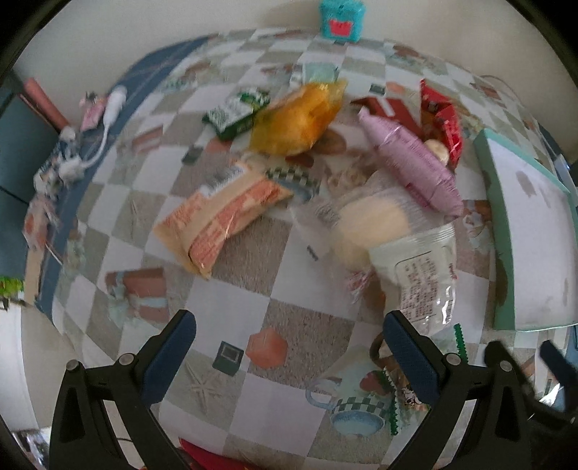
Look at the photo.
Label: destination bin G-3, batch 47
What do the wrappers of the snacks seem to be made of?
They seem to be made of thin, shiny plastic or foil.
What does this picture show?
Assorted colourful snack packets and other small items lie on a patterned, checked surface, with dark gripper parts at the edge of the view.
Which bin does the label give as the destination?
Bin G-3
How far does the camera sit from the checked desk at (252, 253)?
176 mm
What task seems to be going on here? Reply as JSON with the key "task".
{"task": "picking up or sorting packaged snacks from a table"}
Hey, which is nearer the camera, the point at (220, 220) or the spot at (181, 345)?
the spot at (181, 345)
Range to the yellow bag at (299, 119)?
151 mm
